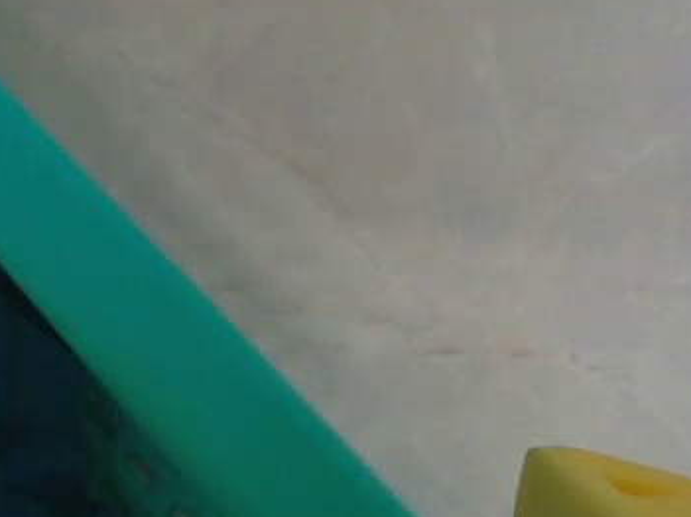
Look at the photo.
- For this image, determine the depth of the point at column 83, row 0. A rough figure will do.
- I'd say 20 centimetres.
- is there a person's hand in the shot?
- No, there's no hand in view.
- Is the teal basket at column 67, row 256 further back in the scene than the point at column 662, row 315?
- no
- Distance between the teal basket at column 67, row 256 and the point at column 562, row 480 please
A rough figure will do.
- 6 centimetres or so.
- The point at column 564, row 472 is how far from the camera? A rough figure will do.
- It's about 9 centimetres away.
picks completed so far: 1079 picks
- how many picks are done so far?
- 1079 picks are done so far.
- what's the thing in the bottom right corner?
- It's a yellow object with a hollow in it, only partly in view, and it may be part of the gripper.
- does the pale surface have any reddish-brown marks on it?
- Yes, there are a few faint reddish-brown streaks on it.
